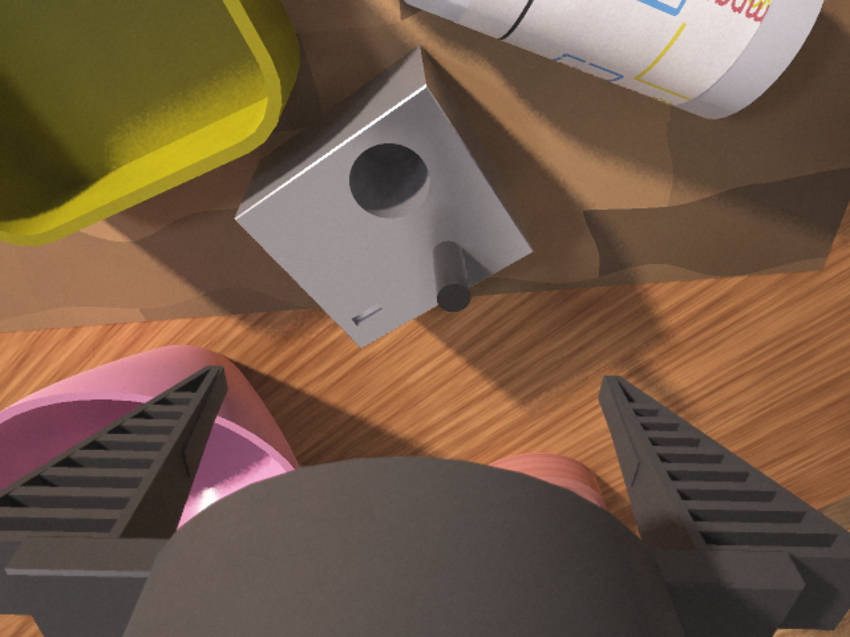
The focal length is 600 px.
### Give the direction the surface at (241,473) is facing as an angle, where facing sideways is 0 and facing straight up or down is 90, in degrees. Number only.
31

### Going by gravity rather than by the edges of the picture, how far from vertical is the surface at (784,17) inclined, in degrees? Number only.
77

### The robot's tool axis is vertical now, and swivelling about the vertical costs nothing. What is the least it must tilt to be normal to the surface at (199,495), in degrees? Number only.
60

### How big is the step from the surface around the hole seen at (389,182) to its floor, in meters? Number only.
0.05

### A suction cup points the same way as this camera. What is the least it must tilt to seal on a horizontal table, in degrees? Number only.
37

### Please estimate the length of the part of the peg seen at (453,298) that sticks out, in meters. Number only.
0.03

